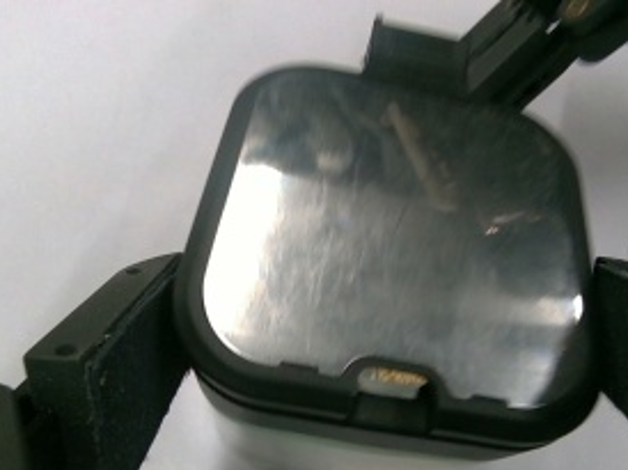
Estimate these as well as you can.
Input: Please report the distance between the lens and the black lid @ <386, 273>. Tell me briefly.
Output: The z-distance from the camera to the black lid @ <386, 273> is 8.0 centimetres.
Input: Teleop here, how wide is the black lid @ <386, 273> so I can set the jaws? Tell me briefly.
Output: The width of the black lid @ <386, 273> is 6.5 centimetres.
